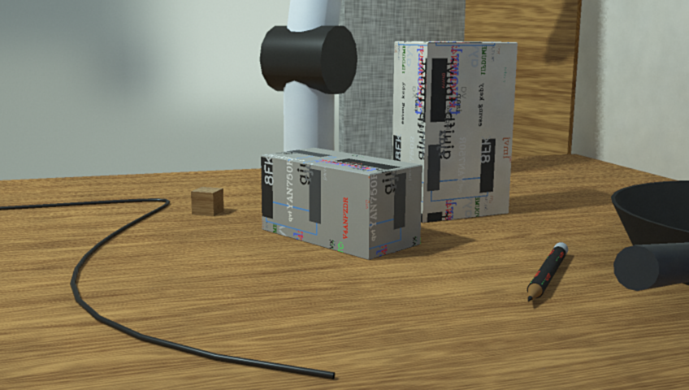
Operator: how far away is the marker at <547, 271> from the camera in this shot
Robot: It's roughly 53.1 centimeters from the lens.
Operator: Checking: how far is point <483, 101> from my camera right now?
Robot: It's about 71.0 centimeters away.
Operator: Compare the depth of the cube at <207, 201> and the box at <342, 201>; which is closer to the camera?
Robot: The box is in front.
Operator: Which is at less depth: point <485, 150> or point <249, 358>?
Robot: Point <249, 358> is closest.
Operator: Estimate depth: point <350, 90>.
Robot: Maybe 169.1 centimeters.
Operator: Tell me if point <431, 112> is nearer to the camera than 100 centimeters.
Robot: yes
